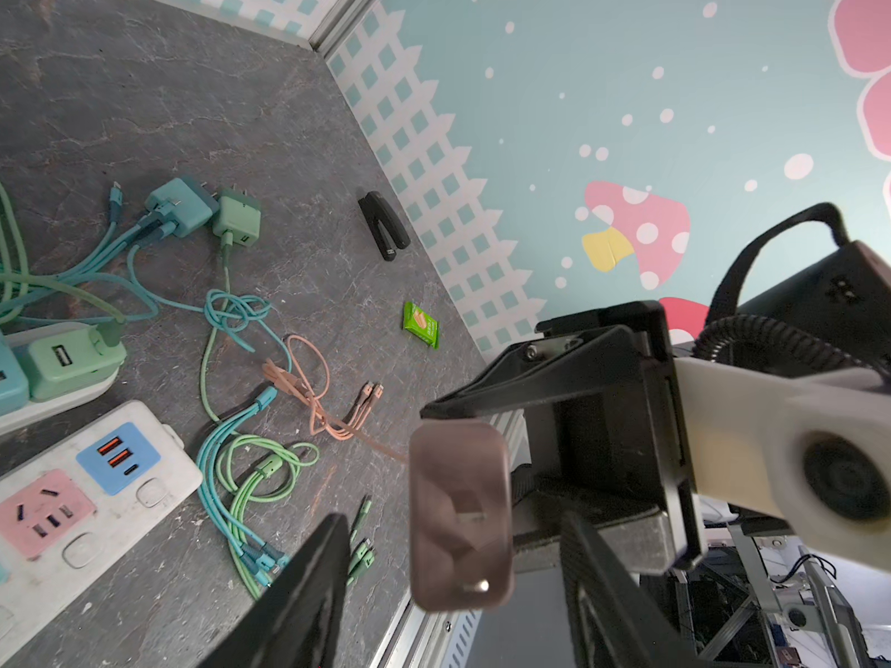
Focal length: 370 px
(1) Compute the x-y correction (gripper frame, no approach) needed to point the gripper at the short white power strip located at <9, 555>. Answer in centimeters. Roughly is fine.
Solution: It's 24 centimeters to the left and 11 centimeters down in the gripper's frame.
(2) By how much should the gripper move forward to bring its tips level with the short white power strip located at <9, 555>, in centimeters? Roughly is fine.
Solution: About 7 centimeters along the axis.
